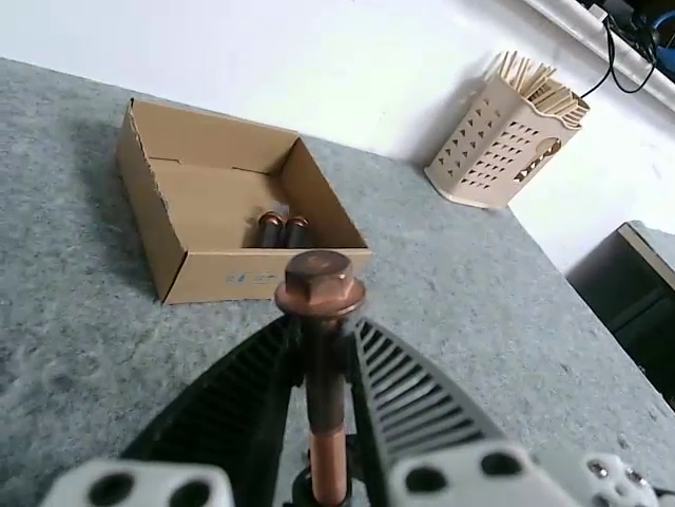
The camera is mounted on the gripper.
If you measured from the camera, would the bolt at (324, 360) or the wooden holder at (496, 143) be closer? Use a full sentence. Between the bolt at (324, 360) and the wooden holder at (496, 143), the one more in the foreground is the bolt.
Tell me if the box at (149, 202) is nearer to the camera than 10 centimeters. no
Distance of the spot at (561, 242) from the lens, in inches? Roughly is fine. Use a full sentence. In this image, the depth of the spot at (561, 242) is roughly 36 inches.
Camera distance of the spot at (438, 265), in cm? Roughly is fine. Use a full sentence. The camera is separated from the spot at (438, 265) by 50 centimeters.
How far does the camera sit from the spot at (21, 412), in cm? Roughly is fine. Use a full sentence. The depth of the spot at (21, 412) is 22 centimeters.
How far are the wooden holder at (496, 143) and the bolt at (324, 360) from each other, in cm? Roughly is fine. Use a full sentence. The distance separating the wooden holder at (496, 143) and the bolt at (324, 360) is roughly 52 centimeters.
